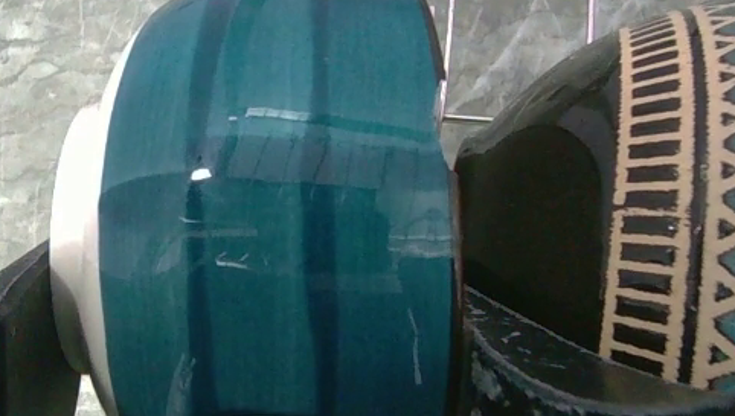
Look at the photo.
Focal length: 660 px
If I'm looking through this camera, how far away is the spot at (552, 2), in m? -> About 0.240 meters.
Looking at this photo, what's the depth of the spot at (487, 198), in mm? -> Around 124 millimeters.
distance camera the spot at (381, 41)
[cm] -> I'd say 10.1 centimeters.
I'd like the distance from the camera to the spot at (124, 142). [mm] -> The spot at (124, 142) sits about 94 millimeters away.
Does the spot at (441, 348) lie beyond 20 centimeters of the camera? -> no
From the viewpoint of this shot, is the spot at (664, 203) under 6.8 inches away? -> yes
